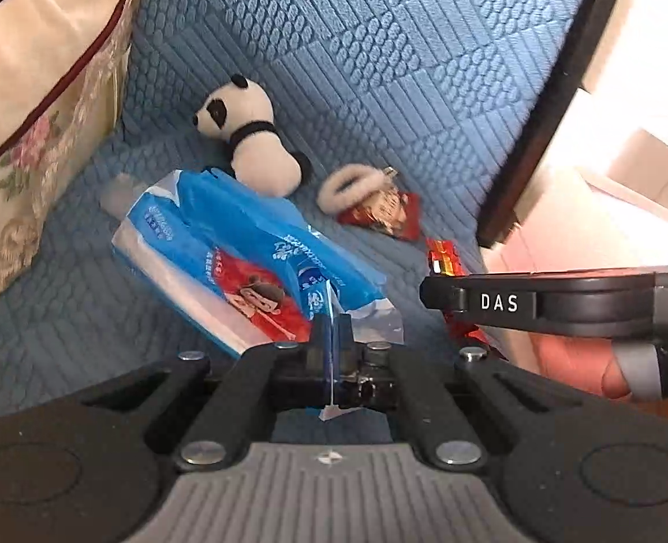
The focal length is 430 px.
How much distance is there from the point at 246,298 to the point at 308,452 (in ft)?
0.34

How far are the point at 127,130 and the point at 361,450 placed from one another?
0.32 m

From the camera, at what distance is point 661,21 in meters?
0.29

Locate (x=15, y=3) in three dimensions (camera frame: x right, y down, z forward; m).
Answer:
(-0.151, -0.120, 0.133)

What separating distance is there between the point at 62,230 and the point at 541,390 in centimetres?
24.5

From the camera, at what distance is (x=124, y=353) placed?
0.602ft

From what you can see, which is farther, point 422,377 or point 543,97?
point 543,97

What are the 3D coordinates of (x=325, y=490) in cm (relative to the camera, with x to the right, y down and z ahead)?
(-0.1, 3.1, 5.6)

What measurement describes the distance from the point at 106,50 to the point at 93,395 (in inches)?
9.82

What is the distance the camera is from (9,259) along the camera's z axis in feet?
0.62

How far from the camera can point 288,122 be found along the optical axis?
0.36 metres

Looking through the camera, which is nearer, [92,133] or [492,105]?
[92,133]

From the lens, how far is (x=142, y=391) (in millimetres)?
83

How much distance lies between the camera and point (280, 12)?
1.013ft

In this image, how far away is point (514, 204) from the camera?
407 mm

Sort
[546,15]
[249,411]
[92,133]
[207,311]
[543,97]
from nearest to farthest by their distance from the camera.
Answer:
[249,411] < [207,311] < [92,133] < [546,15] < [543,97]

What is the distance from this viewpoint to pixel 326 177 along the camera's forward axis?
34.6cm
